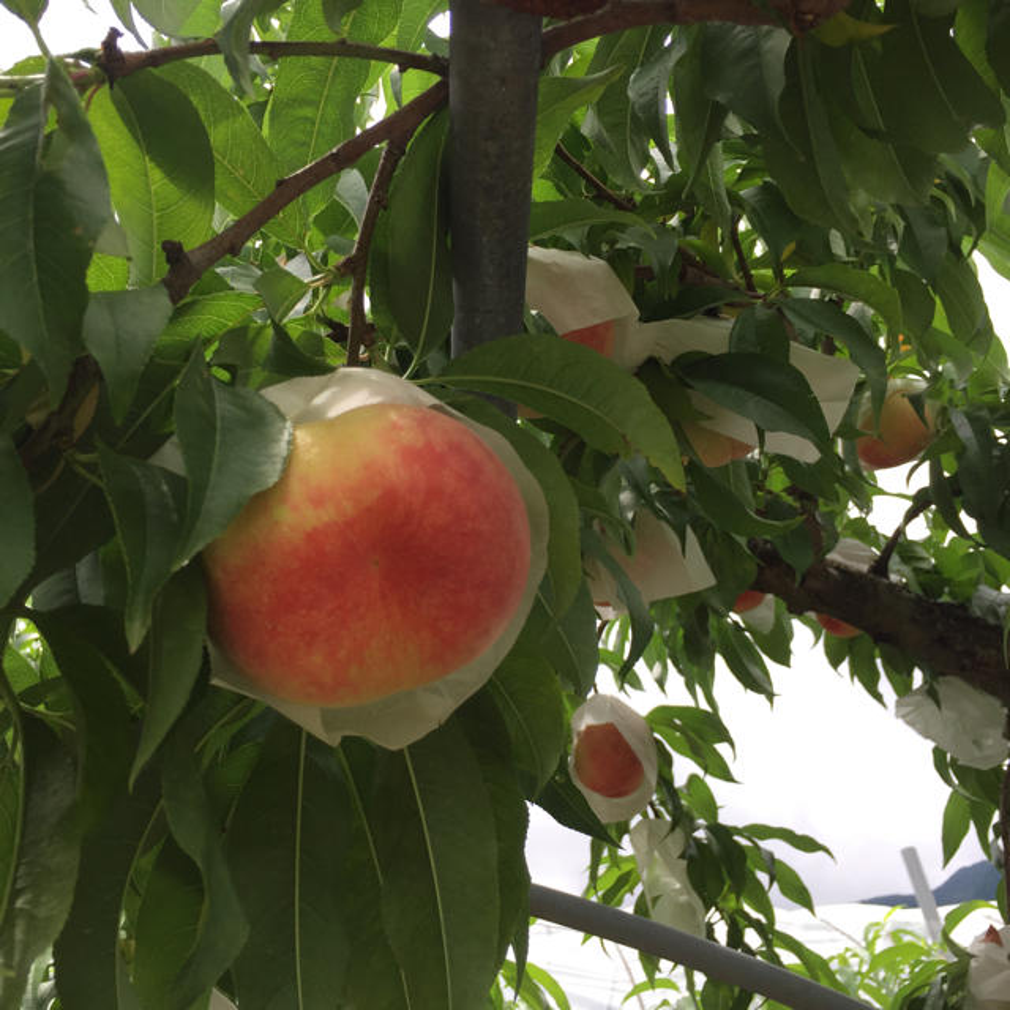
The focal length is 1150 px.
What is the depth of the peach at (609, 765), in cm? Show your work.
Edges: (608, 722), (609, 799)
True span ≈ 6.6 cm
Span in pixels = √((609 - 608)² + (799 - 722)²) = 77 px
Distance = focal length · true span / span in pixels = 1150 · 6.6 / 77 = 98.6 cm
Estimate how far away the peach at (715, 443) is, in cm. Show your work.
Edges: (685, 427), (749, 455)
True span ≈ 3.8 cm
Span in pixels = √((749 - 685)² + (455 - 427)²) = 70 px
Distance = focal length · true span / span in pixels = 1150 · 3.8 / 70 = 62.4 cm
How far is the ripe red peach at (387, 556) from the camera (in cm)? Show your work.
Edges: (205, 556), (531, 556)
True span ≈ 8.7 cm
Span in pixels = 531 - 205 = 326 px
Distance = focal length · true span / span in pixels = 1150 · 8.7 / 326 = 30.7 cm
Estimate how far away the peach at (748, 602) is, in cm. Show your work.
Edges: (734, 612), (763, 593)
True span ≈ 3.3 cm
Span in pixels = √((763 - 734)² + (612 - 593)²) = 35 px
Distance = focal length · true span / span in pixels = 1150 · 3.3 / 35 = 108.4 cm
